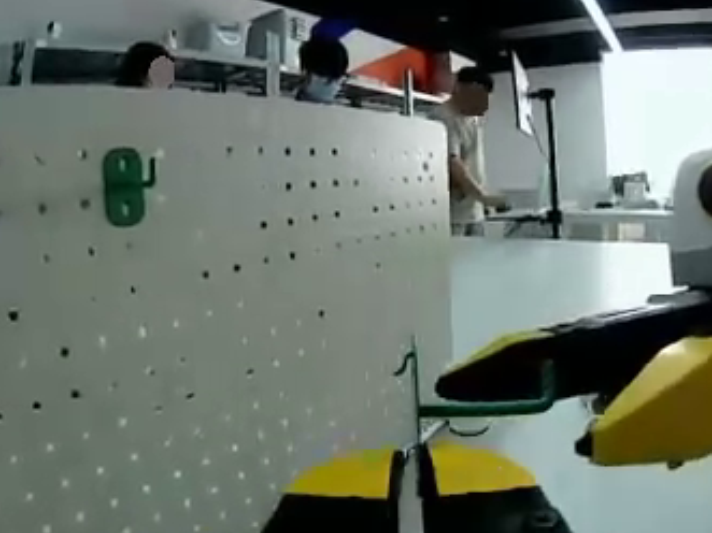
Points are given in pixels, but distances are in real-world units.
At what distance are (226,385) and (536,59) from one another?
18.360 feet

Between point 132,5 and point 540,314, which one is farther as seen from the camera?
point 132,5

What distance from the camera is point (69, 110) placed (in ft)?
0.661

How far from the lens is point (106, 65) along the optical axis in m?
2.091

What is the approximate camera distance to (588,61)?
4.491 m

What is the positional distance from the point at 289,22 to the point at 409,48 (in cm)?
207.7

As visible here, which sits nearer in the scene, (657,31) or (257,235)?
(257,235)

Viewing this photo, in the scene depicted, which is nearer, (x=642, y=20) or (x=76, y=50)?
(x=76, y=50)

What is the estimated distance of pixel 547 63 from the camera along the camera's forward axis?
4.708 meters

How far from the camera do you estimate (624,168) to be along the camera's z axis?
14.845 feet

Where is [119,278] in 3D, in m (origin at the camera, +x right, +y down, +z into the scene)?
(-0.137, 0.009, 0.238)

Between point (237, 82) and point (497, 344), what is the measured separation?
3.179 metres

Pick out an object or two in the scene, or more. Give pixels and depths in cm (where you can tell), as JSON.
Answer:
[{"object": "green hook assembly", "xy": [467, 407]}, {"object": "white perforated mounting plate", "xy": [33, 398], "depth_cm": 19.7}, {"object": "white table", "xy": [592, 291], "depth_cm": 105.8}, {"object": "partition", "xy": [356, 194], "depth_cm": 39.2}]

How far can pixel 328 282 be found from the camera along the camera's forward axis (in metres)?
0.374

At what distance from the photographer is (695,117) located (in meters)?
3.983

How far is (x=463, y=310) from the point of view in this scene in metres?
1.026

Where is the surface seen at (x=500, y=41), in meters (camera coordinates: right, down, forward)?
(1.705, -2.717, 4.823)

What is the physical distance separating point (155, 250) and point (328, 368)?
186 millimetres
